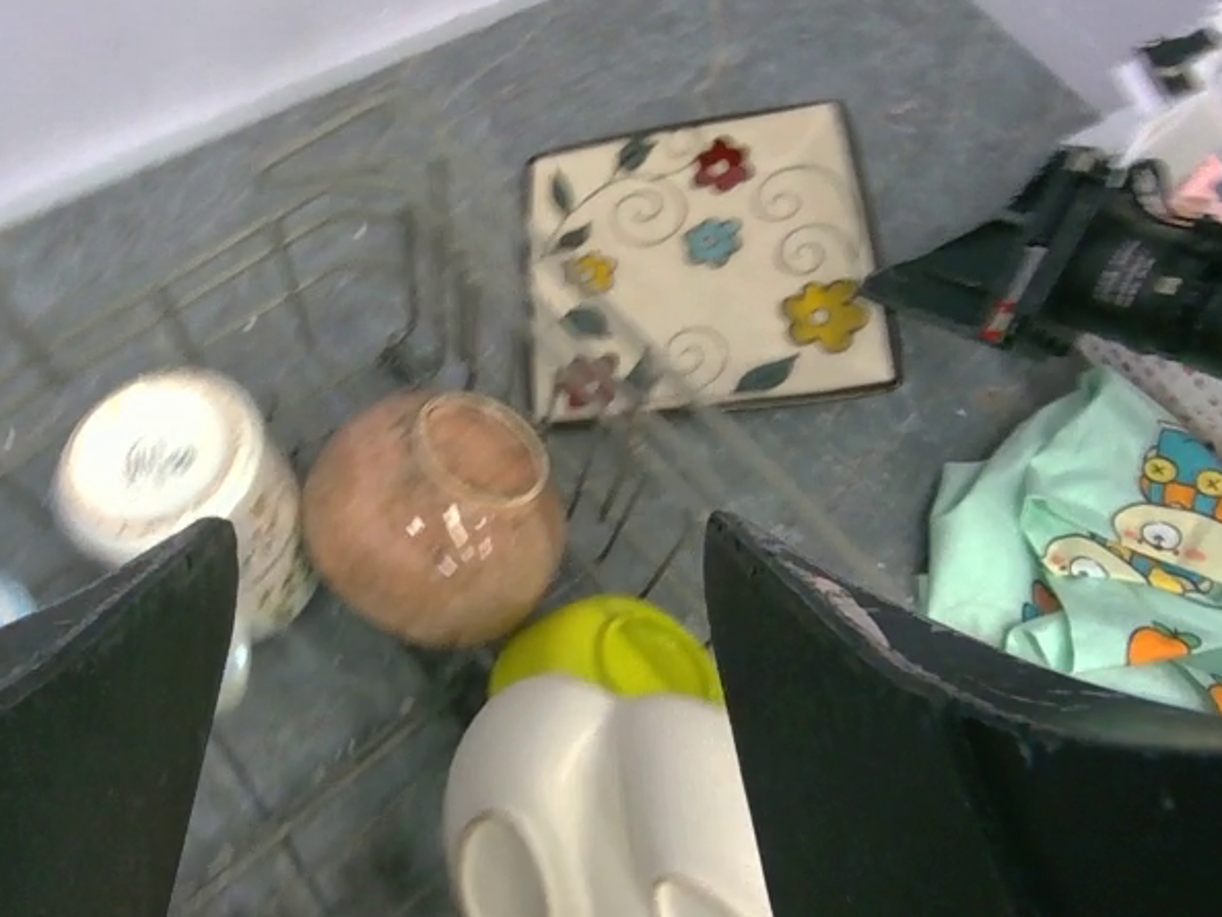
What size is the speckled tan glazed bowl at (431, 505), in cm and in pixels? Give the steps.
Actual span ≈ 11.7 cm
Edge pixels: (303, 519), (563, 519)
Apparent span = 563 - 303 = 260 px
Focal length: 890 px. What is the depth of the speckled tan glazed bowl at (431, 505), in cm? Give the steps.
Depth = focal length · actual span / apparent span = 890 · 11.7 / 260 = 40.0 cm
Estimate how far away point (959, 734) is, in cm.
7.1
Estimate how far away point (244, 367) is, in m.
0.55
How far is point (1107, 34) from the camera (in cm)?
68.4
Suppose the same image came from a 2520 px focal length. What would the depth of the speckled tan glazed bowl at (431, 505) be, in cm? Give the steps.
Depth = focal length · actual span / apparent span = 2520 · 11.7 / 260 = 113.4 cm
